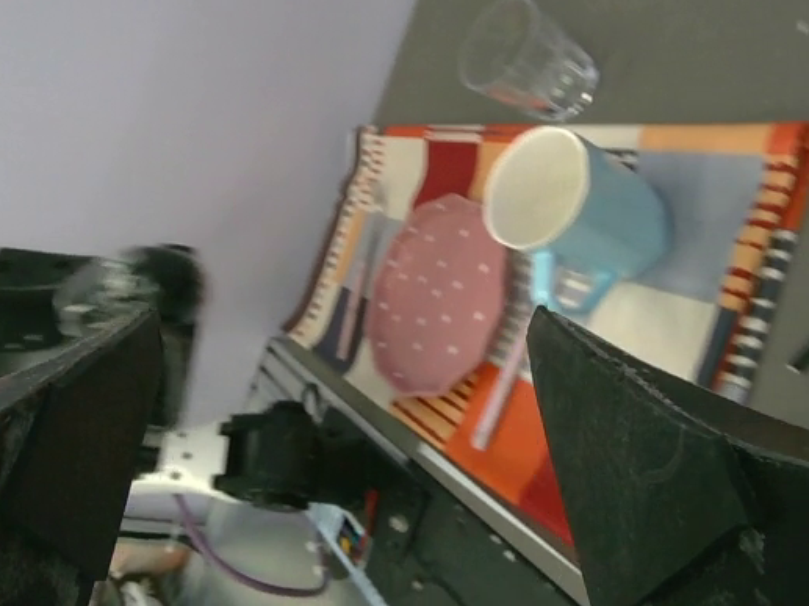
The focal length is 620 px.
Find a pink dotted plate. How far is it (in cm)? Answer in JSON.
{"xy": [435, 307], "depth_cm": 58.6}
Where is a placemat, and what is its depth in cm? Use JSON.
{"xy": [693, 318], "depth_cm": 38.5}
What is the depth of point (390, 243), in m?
0.66
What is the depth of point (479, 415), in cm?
50.9
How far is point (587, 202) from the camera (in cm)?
35.2
